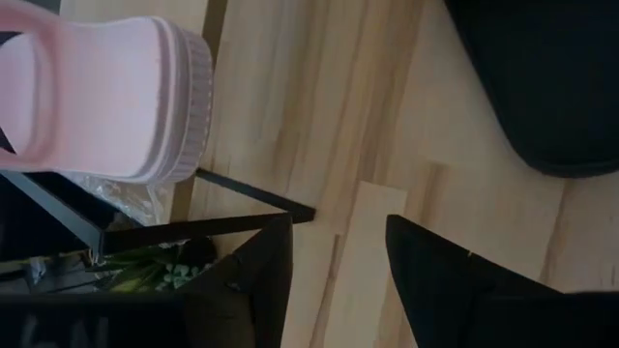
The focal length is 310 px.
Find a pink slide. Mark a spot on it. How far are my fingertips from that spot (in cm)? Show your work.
Where the fingertips would meet: at (340, 232), depth ≈ 11.0 cm
Pink slide: at (107, 97), depth ≈ 14.9 cm
Forward = object depth - fingertip depth = 14.9 - 11.0 = 3.9 cm
Right of the fingertips ≈ -10.8 cm
Down from the fingertips ≈ -5.8 cm
Distance = √(forward² + right² + down²) = √(3.9² + (-10.8)² + (-5.8)²) = 12.9 cm
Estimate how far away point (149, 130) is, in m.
0.127
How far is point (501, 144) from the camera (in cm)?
21.3
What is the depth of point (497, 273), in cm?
6.4
